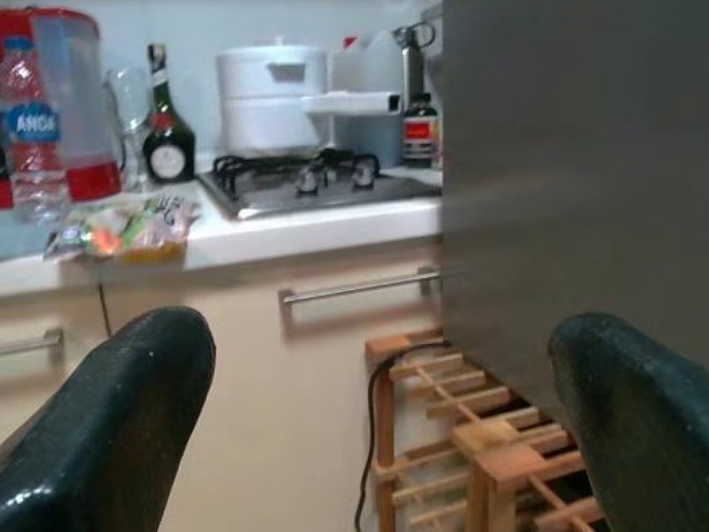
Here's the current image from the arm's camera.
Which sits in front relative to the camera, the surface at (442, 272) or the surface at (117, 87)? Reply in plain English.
The closer one is the surface at (442, 272).
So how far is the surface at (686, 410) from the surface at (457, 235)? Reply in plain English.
55.3 centimetres or so.
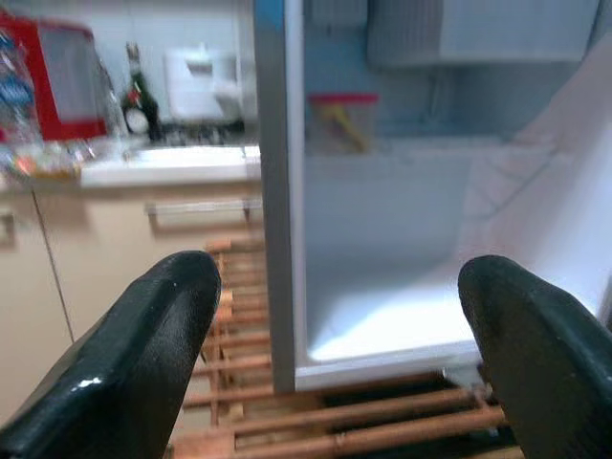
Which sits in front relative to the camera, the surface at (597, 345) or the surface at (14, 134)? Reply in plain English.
The closer one is the surface at (597, 345).
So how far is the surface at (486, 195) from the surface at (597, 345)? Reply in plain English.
57.5 centimetres or so.
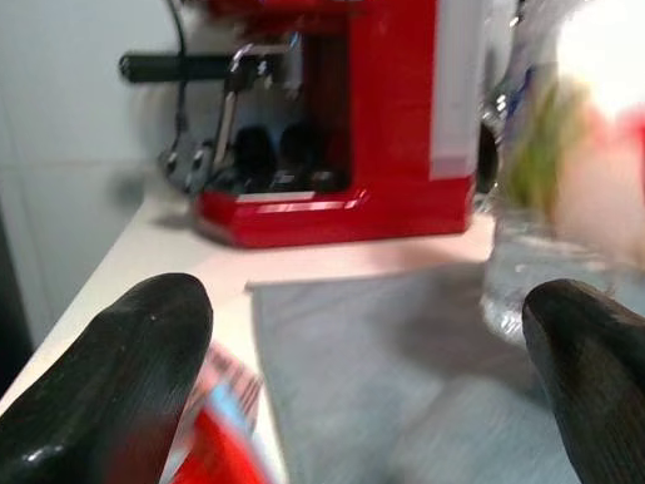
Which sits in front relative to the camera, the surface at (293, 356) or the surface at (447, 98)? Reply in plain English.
The closer one is the surface at (293, 356).
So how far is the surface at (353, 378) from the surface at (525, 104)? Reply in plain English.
14.3 centimetres or so.
